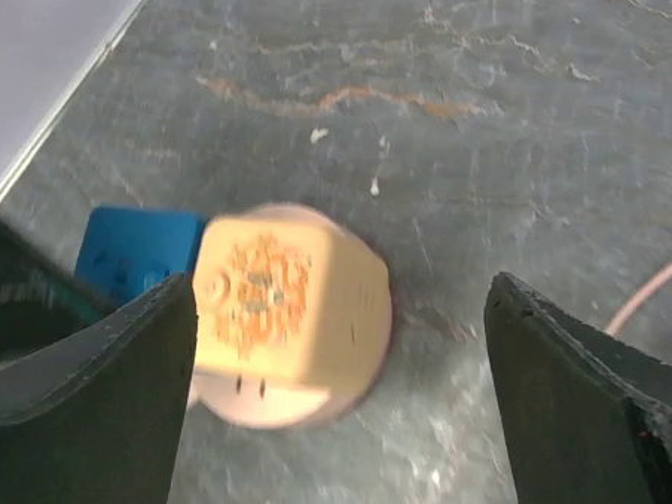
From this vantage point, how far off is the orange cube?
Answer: I'd say 21.9 centimeters.
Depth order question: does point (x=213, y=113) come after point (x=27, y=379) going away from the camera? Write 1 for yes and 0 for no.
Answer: 1
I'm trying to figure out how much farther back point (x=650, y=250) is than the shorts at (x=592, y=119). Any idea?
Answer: No shorts in view, so I can't say.
